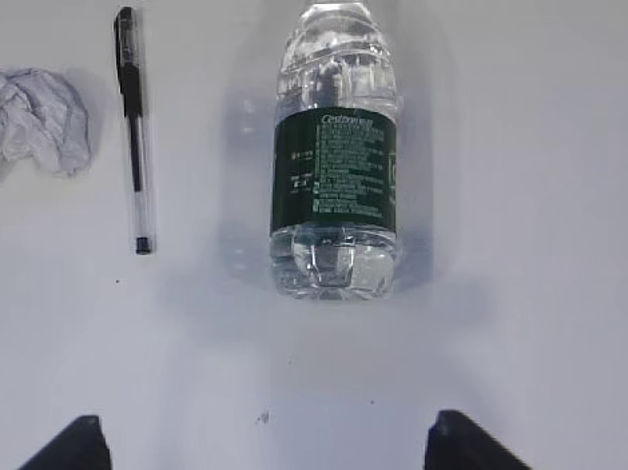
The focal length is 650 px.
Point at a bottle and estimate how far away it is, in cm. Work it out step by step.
Position in the image: (336, 250)
Edge pixels: (275, 150), (396, 150)
Size in pixels = 396 − 275 = 121 px
Real size ≈ 5.6 cm
Depth = focal length × real size ÷ size in pixels = 650 × 5.6 ÷ 121 = 30.1 cm
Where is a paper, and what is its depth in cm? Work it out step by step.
Position in the image: (12, 116)
Edge pixels: (2, 71), (9, 162)
Size in pixels = √((9 − 2)² + (162 − 71)²) = 91 px
Real size ≈ 5.0 cm
Depth = focal length × real size ÷ size in pixels = 650 × 5.0 ÷ 91 = 35.7 cm
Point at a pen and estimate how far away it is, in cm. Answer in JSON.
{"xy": [124, 23], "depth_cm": 38.9}
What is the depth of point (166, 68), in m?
0.39
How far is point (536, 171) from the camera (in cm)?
32.7
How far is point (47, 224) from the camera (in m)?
0.39
